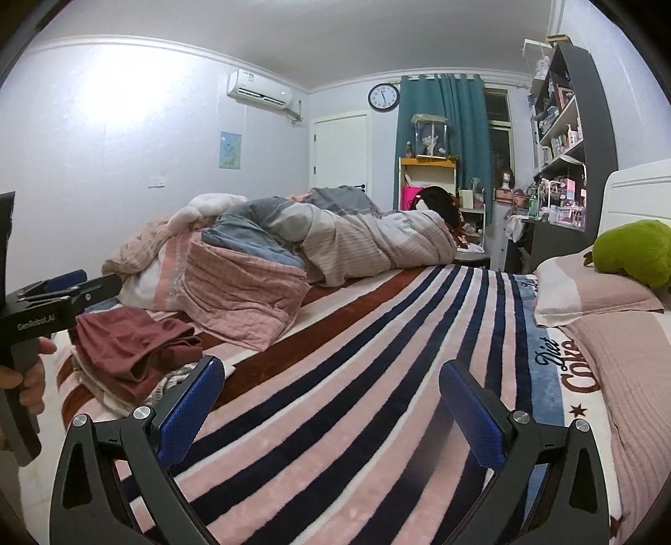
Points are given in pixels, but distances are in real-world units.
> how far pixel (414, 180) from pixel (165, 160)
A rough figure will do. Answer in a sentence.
The real-world distance between pixel (414, 180) and pixel (165, 160) is approximately 2.52m.
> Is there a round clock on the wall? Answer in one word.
Yes
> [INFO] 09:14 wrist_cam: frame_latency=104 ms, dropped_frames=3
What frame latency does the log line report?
The log line reports a frame latency of 104 ms.
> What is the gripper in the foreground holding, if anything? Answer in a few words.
Nothing, it is empty.
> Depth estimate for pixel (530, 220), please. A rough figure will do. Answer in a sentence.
Pixel (530, 220) appears at a camera distance of 1.06m.
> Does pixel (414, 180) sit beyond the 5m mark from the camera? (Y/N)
N.
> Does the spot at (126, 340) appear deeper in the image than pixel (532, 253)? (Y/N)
N.
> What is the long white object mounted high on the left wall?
It is an air conditioner.
